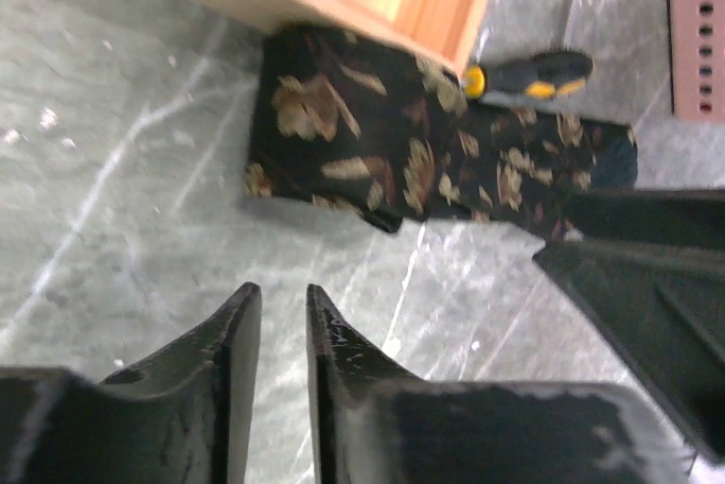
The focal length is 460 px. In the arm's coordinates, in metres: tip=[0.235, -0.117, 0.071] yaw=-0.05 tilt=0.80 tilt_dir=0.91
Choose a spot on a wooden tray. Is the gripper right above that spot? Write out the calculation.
Wooden tray: at (422, 15)
Where the gripper would land: (214, 246)
Gap right in the image ≈ 0.086 m
Gap up in the image ≈ 0.099 m
Image right, in the arm's axes = (cos(yaw), sin(yaw)) = (cos(-0.05), sin(-0.05)) = (0.999, -0.050)
Image up, in the arm's axes = (-sin(yaw), cos(yaw)) = (0.050, 0.999)
Move = gap right * image right + gap up * image up = 0.086 * (0.999, -0.050) + 0.099 * (0.050, 0.999) = (0.091, 0.095) m
New position = tip + move = (0.235, -0.117) + (0.091, 0.095) = (0.326, -0.022) m
Length of the move = sqrt(0.091^2 + 0.095^2) = 0.132 m
Lined up (within 0.02 m)? 0.132 >= 0.02, so no
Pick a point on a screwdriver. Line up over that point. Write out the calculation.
Screwdriver: at (547, 75)
Where the gripper would land: (214, 246)
Gap right in the image ≈ 0.179 m
Gap up in the image ≈ 0.080 m
Image right, in the arm's axes = (cos(yaw), sin(yaw)) = (cos(-0.05), sin(-0.05)) = (0.999, -0.050)
Image up, in the arm's axes = (-sin(yaw), cos(yaw)) = (0.050, 0.999)
Move = gap right * image right + gap up * image up = 0.179 * (0.999, -0.050) + 0.080 * (0.050, 0.999) = (0.183, 0.071) m
New position = tip + move = (0.235, -0.117) + (0.183, 0.071) = (0.418, -0.046) m
Length of the move = sqrt(0.183^2 + 0.071^2) = 0.196 m
Lined up to begin with (within 0.02 m)? 0.196 >= 0.02, so no
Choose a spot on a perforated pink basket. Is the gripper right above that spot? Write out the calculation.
Perforated pink basket: at (709, 29)
Where the gripper would land: (214, 246)
Gap right in the image ≈ 0.342 m
Gap up in the image ≈ 0.118 m
Image right, in the arm's axes = (cos(yaw), sin(yaw)) = (cos(-0.05), sin(-0.05)) = (0.999, -0.050)
Image up, in the arm's axes = (-sin(yaw), cos(yaw)) = (0.050, 0.999)
Move = gap right * image right + gap up * image up = 0.342 * (0.999, -0.050) + 0.118 * (0.050, 0.999) = (0.348, 0.101) m
New position = tip + move = (0.235, -0.117) + (0.348, 0.101) = (0.583, -0.016) m
Length of the move = sqrt(0.348^2 + 0.101^2) = 0.362 m
Lined up (within 0.02 m)? 0.362 >= 0.02, so no
